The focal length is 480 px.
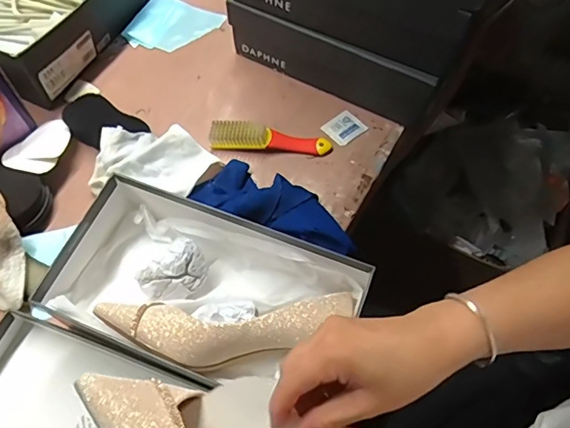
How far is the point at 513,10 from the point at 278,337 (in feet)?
2.447

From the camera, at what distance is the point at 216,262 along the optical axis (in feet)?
1.811

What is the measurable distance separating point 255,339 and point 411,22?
14.61 inches

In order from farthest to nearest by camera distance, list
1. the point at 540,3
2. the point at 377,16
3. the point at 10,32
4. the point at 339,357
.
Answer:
1. the point at 540,3
2. the point at 10,32
3. the point at 377,16
4. the point at 339,357

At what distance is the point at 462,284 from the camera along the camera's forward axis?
87.3 centimetres

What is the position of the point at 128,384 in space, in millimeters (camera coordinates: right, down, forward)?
(-108, 118, 330)

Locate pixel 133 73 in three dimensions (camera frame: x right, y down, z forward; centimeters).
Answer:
(-22.1, -20.3, 69.6)

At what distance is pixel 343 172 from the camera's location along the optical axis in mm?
615

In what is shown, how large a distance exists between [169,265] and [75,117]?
0.275m

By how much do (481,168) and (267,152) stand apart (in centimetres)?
61.2

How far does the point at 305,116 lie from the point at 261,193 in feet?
0.499

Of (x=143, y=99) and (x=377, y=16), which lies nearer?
(x=377, y=16)

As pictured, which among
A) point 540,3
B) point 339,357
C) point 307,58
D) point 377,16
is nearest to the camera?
point 339,357

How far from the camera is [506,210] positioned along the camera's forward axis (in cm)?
102.7

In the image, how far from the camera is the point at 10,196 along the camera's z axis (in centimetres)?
56.2

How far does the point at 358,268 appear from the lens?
0.473m

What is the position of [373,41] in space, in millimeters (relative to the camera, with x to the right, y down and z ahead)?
(104, -204, 572)

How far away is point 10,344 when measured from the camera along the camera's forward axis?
51.7 cm

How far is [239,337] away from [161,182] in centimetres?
25.0

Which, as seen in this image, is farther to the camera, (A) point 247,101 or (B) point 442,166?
(B) point 442,166

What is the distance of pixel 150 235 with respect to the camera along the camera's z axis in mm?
553

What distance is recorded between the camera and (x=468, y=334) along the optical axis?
1.088 ft

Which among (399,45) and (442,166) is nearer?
(399,45)
